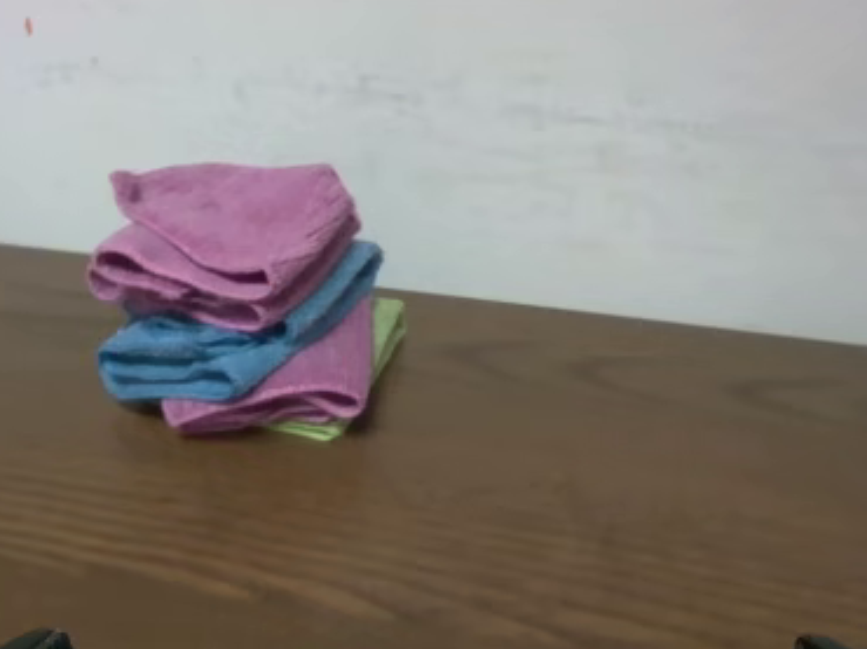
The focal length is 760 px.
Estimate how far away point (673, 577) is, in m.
0.359
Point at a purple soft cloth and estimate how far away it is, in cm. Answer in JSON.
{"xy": [315, 390], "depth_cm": 40.8}
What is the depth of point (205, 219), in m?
0.414
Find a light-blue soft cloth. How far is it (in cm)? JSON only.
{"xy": [169, 357], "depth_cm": 40.6}
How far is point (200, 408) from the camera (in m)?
0.413
